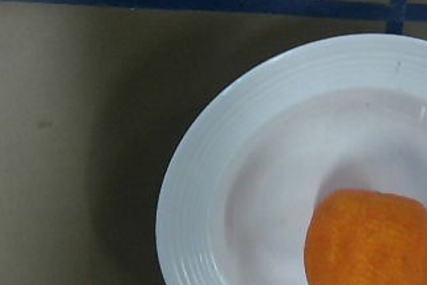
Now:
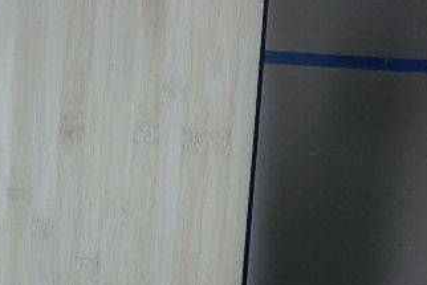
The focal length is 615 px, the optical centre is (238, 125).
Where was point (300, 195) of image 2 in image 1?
[29, 185]
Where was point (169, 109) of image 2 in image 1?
out of view
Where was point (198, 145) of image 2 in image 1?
out of view
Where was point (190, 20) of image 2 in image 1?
out of view
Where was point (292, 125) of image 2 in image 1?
[5, 90]
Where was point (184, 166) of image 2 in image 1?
out of view
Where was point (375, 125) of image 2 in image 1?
[130, 88]
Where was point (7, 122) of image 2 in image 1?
out of view
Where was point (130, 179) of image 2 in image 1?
out of view
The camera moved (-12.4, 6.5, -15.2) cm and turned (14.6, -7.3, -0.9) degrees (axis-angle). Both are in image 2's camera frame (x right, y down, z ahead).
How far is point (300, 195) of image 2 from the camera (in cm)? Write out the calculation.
In image 1: (29, 185)
Lens distortion: small
Corrected for the turn = (29, 185) rotated by (-14.6, 7.3, 0.9) degrees = (102, 343)
Parallax in x = 102 − 300 = -198 px
Pixels from centre = 102 − 238 = -136 px
Depth = (focal length × move right − pixels from centre × move ahead) / parallax = (615 × (-12.4) − (-136) × (-15.2)) / (-198) = (-7626 − 2067.2) / (-198) = -9693.2 / (-198) = 49.0 cm
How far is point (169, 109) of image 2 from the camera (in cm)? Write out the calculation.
In image 1: out of view, so can't triangulate
Depth by eye ≈ 47.5 cm
